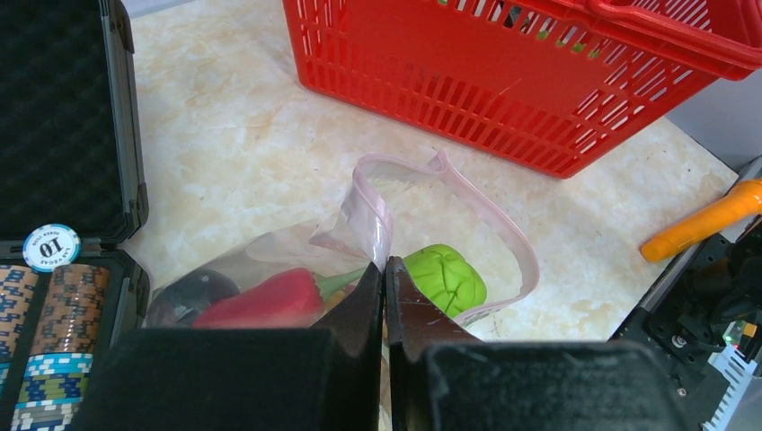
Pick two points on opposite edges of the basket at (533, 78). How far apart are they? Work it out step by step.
Real size ≈ 41.5 cm
Opposite edges: (309, 88), (702, 88)
Size in the image = 702 - 309 = 393 px
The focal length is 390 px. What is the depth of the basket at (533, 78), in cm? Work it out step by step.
Depth = focal length · real size / size in the image = 390 · 41.5 / 393 = 41.2 cm
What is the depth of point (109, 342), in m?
0.30
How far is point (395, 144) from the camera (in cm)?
50.0
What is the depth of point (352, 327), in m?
0.08
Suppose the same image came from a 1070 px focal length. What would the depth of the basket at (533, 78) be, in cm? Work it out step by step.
Depth = focal length · real size / size in the image = 1070 · 41.5 / 393 = 113.0 cm
